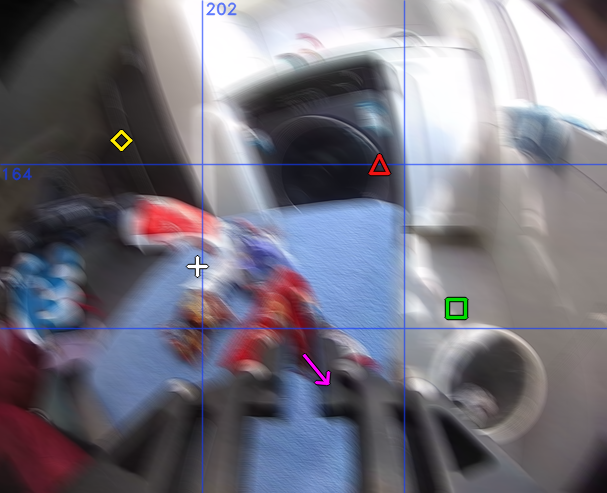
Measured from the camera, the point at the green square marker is 72.8cm away.
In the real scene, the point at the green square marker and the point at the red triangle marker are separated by 63.3cm, point to point.
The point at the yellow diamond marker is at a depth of 117.2cm.
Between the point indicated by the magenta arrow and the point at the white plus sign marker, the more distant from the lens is the point at the white plus sign marker.
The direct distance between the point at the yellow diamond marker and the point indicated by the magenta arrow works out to 198.9cm.
